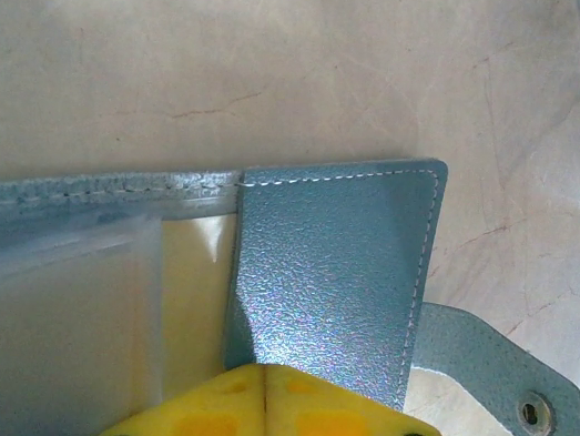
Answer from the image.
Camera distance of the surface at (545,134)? About 145 mm
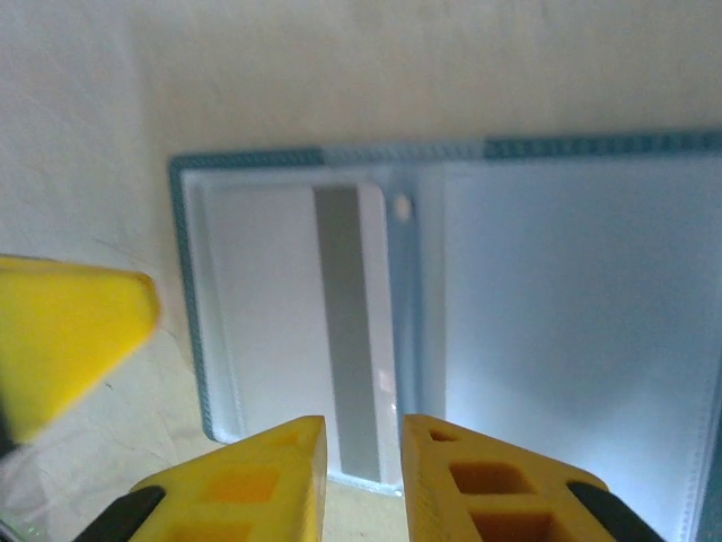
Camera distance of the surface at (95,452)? About 230 mm
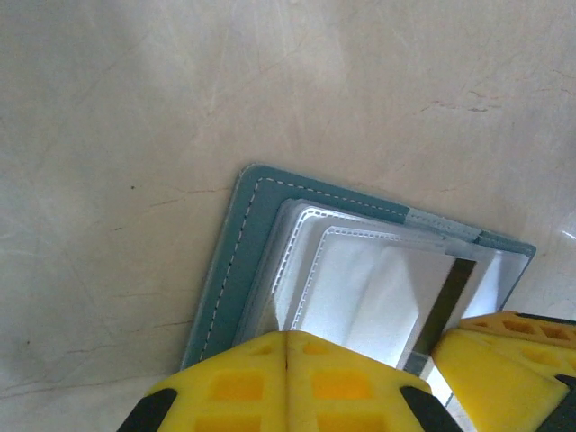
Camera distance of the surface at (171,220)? About 75 mm
